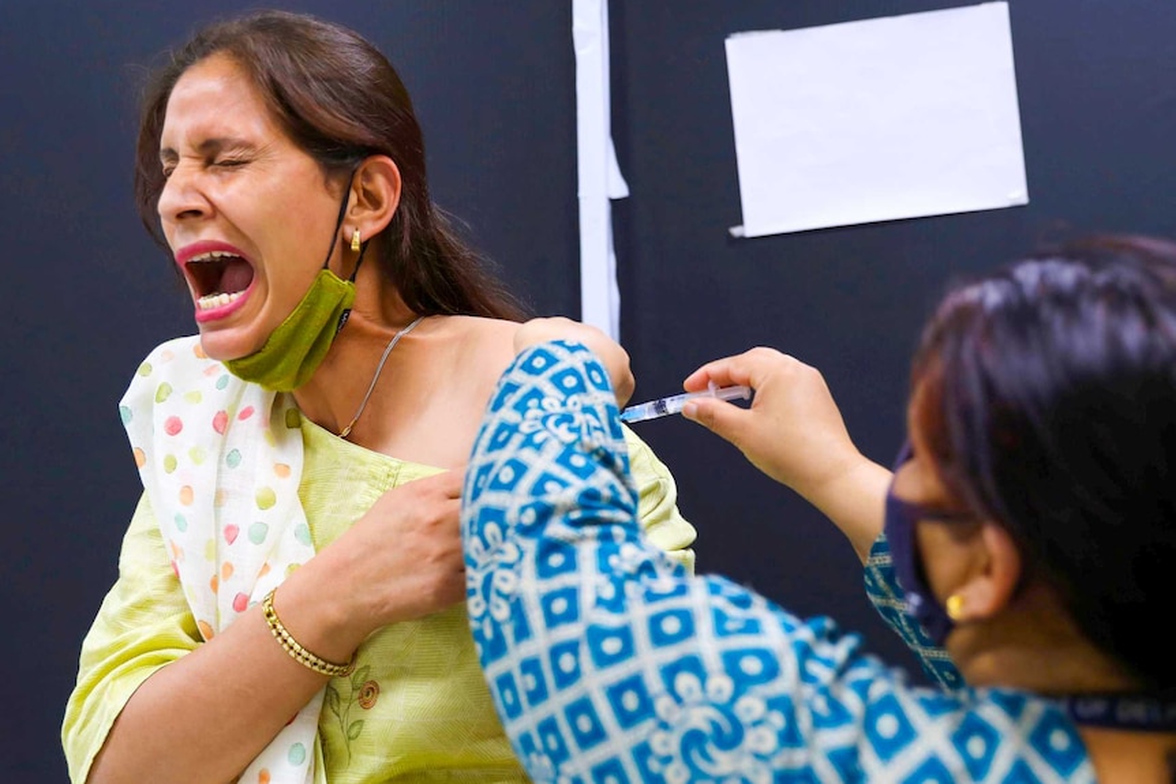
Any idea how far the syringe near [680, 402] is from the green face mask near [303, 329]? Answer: 0.3 m
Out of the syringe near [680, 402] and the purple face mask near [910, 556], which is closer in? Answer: the purple face mask
